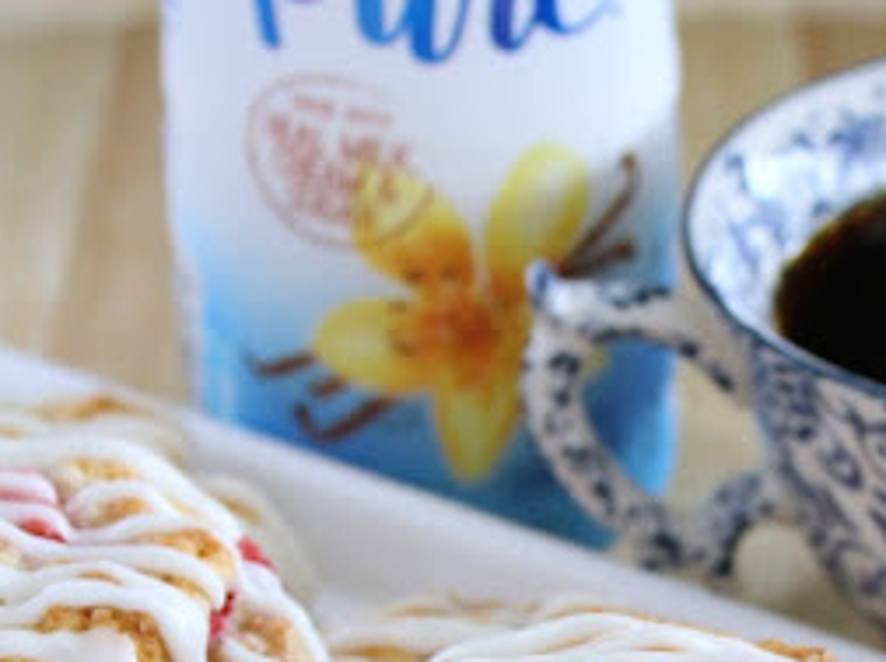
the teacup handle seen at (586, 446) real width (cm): 2.9
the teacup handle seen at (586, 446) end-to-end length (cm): 4.7
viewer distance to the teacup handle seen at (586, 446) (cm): 54.2
